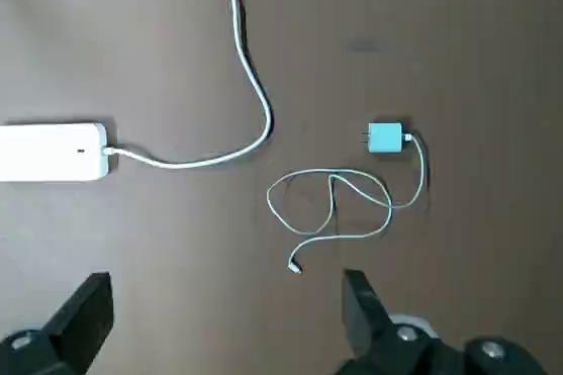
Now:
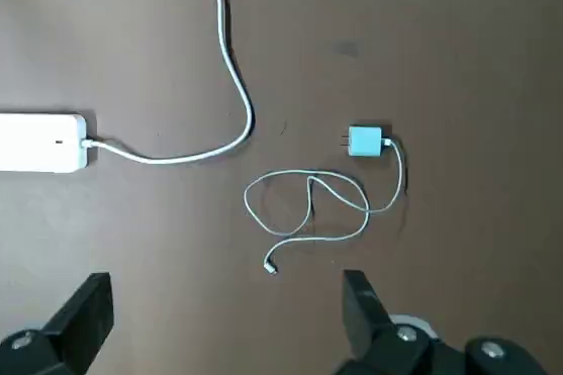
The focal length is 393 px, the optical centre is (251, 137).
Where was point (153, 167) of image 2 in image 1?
[174, 171]
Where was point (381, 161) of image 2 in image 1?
[402, 156]
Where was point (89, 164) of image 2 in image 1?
[111, 171]
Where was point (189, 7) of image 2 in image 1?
[204, 11]
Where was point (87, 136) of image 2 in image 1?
[108, 144]
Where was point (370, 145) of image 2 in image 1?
[391, 140]
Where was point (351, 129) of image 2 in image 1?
[371, 126]
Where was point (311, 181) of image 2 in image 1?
[333, 179]
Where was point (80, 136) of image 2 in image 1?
[101, 144]
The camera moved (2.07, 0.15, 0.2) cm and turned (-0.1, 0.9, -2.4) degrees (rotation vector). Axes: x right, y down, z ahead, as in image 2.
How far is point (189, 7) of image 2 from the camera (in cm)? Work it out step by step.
In image 1: (204, 11)
Lens distortion: small
Corrected for the turn = (204, 11) rotated by (0.1, -0.9, 2.4) degrees = (203, 8)
Shift in x = 203 - 189 = 14 px
Pixels from centre = 203 - 251 = -48 px
Depth = (focal length * move right - pixels from centre * move ahead) / shift = (393 * 2.07 - (-48) * 0.2) / 14 = (813.51 - (-9.6)) / 14 = 823.11 / 14 = 58.8 cm
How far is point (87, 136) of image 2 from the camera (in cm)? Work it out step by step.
In image 1: (108, 144)
Lens distortion: small
Corrected for the turn = (108, 144) rotated by (0.1, -0.9, 2.4) degrees = (101, 137)
Shift in x = 101 - 87 = 14 px
Pixels from centre = 101 - 251 = -150 px
Depth = (focal length * move right - pixels from centre * move ahead) / shift = (393 * 2.07 - (-150) * 0.2) / 14 = (813.51 - (-30)) / 14 = 843.51 / 14 = 60.3 cm
